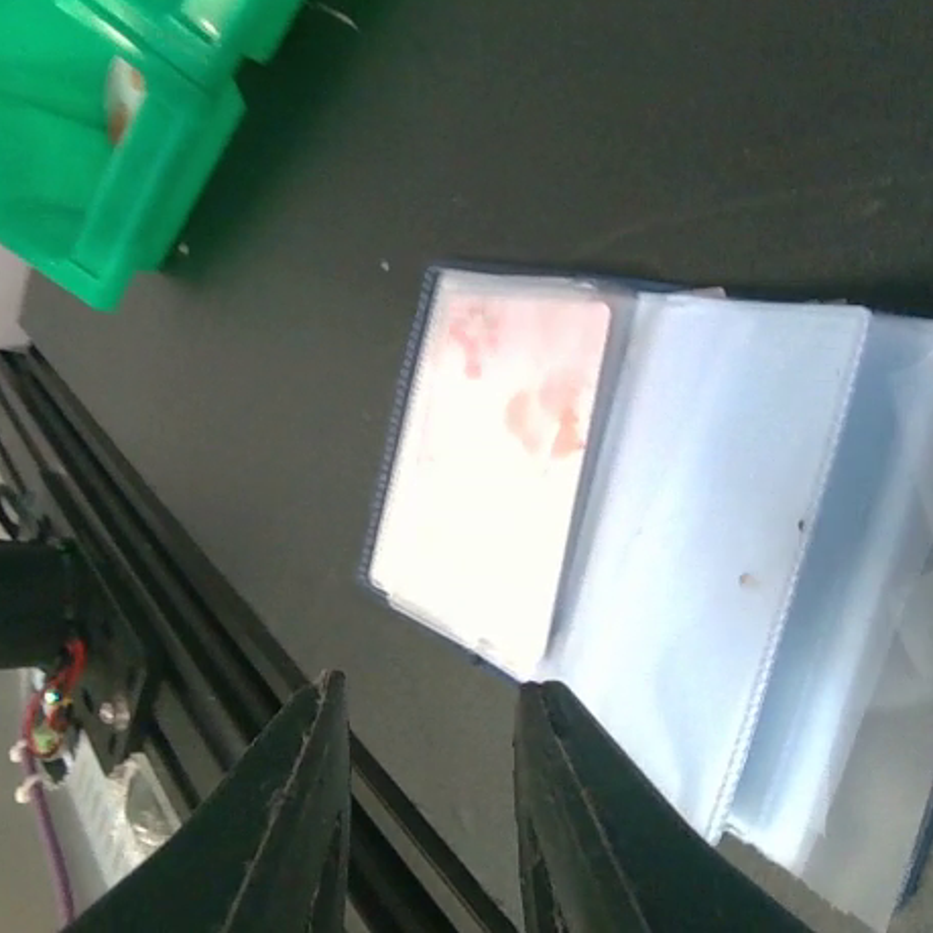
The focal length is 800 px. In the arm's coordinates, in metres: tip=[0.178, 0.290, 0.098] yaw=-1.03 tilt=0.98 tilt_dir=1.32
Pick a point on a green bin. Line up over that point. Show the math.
Green bin: pixel (198, 23)
Going straight down, the gripper lands at: (714, 679)
Offset right in the picture ≈ -0.171 m
Offset up in the picture ≈ 0.223 m
Picture right, in the arm's axes = (cos(yaw), sin(yaw)) = (cos(-1.03), sin(-1.03)) = (0.515, -0.857)
Picture up, in the arm's axes = (-sin(yaw), cos(yaw)) = (0.857, 0.515)
Move = offset right · picture right + offset up · picture up = -0.171 · (0.515, -0.857) + 0.223 · (0.857, 0.515) = (0.103, 0.261) m
Target = tip + move = (0.178, 0.290) + (0.103, 0.261) = (0.281, 0.551) m
Distance to move = √(0.103² + 0.261²) = 0.281 m
Already lined up (within 0.02 m)? 0.281 ≥ 0.02, so no
